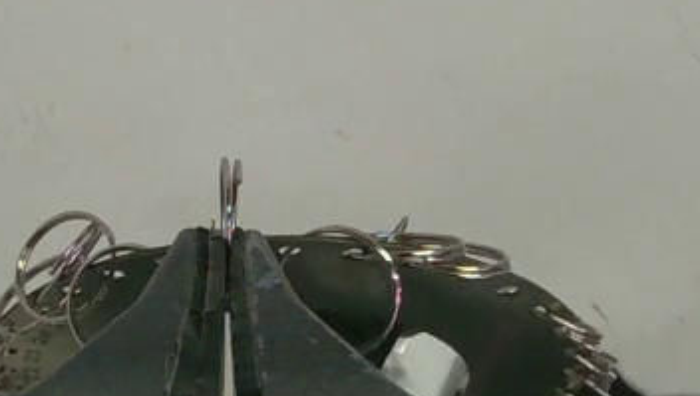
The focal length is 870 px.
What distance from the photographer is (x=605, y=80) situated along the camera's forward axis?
71.4cm

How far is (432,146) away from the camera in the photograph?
2.161 ft

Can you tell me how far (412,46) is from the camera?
70.4 cm

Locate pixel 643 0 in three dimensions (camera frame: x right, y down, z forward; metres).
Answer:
(0.248, -0.170, 0.765)

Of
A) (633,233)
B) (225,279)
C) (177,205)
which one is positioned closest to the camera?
(225,279)

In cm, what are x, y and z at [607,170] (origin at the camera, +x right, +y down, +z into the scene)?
(18.8, -2.2, 67.1)

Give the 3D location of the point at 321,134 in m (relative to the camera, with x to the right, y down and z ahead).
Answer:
(-0.023, -0.048, 0.649)

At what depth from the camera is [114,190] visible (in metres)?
0.600

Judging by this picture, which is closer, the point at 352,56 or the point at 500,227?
the point at 500,227

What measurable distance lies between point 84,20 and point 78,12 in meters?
0.011

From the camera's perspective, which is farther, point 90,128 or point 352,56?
point 352,56

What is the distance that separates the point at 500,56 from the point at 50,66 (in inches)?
14.09

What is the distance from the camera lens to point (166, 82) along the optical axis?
2.134 ft

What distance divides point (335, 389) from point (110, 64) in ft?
2.001

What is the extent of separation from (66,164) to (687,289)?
0.442 metres

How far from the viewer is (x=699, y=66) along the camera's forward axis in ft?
2.415

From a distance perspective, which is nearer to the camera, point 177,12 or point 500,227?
point 500,227

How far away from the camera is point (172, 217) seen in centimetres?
59.6

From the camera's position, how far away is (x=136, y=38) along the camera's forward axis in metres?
0.667

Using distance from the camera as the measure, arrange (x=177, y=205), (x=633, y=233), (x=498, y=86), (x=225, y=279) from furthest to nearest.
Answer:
1. (x=498, y=86)
2. (x=633, y=233)
3. (x=177, y=205)
4. (x=225, y=279)

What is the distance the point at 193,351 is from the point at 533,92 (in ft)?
2.079

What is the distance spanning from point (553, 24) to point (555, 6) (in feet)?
0.070

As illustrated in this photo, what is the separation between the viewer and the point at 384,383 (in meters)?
0.082
